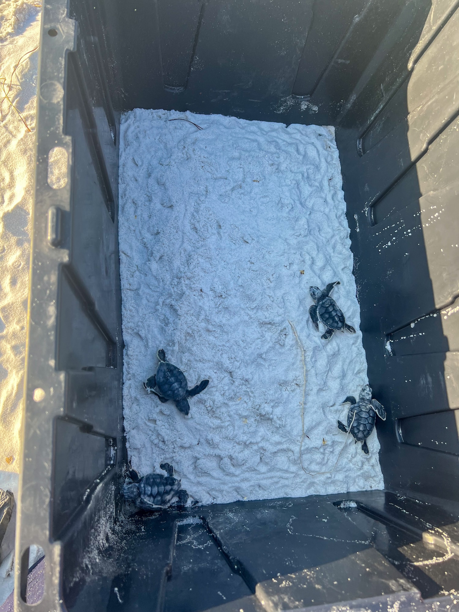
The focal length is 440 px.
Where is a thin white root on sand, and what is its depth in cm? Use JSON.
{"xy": [301, 413], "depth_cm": 44.5}
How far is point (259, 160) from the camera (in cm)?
49.3
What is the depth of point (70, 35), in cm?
27.7
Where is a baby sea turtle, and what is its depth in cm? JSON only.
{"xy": [362, 416], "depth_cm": 43.6}
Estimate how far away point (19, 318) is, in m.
0.45
